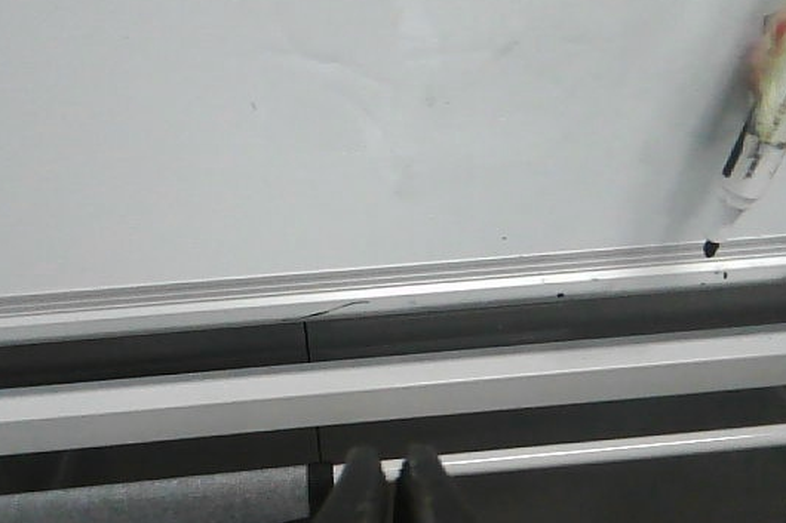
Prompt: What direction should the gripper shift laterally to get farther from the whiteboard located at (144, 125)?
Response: right

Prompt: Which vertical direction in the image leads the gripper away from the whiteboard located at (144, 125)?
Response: down

